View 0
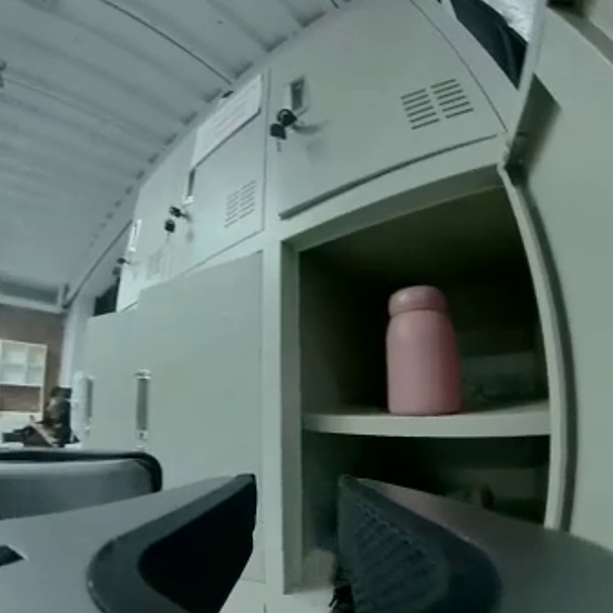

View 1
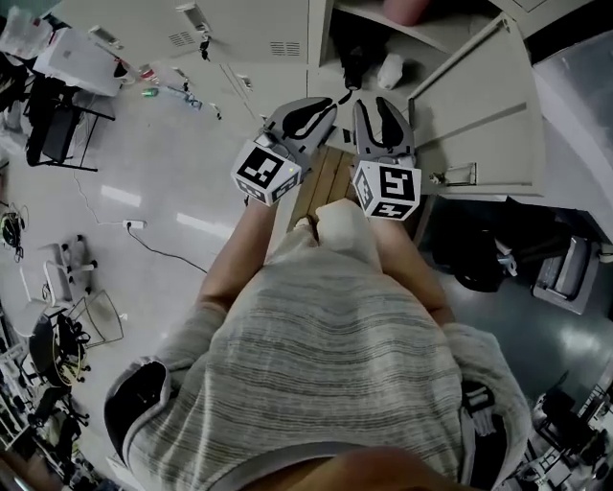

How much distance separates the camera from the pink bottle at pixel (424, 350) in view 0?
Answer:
Roughly 26.1 cm.
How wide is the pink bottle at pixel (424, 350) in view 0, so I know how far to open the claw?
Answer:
Roughly 7.4 cm.
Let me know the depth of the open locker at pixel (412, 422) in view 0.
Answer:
Roughly 25.3 cm.
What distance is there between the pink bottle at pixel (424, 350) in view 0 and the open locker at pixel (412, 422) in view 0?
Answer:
Roughly 7.4 cm.
